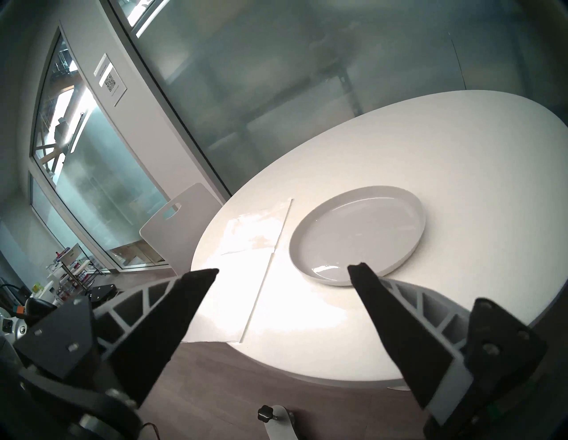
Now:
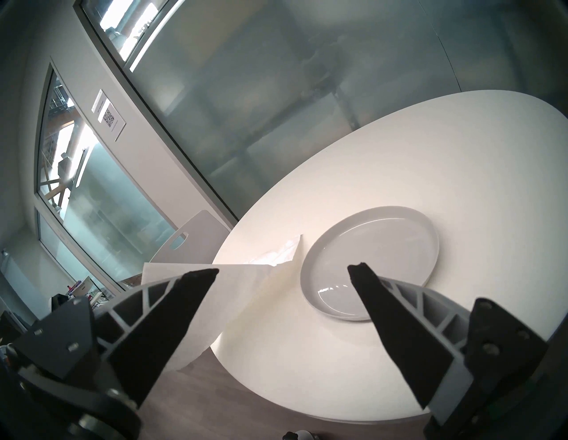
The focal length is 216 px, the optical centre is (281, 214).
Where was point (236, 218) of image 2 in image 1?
[229, 193]
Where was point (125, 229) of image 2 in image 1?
[117, 199]
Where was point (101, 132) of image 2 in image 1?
[101, 96]
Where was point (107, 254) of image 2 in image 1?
[98, 222]
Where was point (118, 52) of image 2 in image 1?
[126, 17]
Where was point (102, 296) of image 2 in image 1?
[90, 264]
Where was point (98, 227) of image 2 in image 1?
[90, 194]
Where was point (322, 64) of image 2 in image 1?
[332, 47]
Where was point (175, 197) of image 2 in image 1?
[170, 168]
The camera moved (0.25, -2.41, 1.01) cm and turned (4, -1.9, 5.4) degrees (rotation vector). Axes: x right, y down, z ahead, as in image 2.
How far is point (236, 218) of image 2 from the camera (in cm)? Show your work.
In image 1: (229, 193)
Lens distortion: small
With the camera's turn undone = (229, 193) rotated by (-4, 1.9, -5.4) degrees = (236, 213)
Disparity in y = 213 - 218 = -5 px, too small to triangulate
Depth by eye ≈ 146.6 cm
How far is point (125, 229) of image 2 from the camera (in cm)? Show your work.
In image 1: (117, 199)
Lens distortion: too large to triangulate
Depth by eye ≈ 216.3 cm
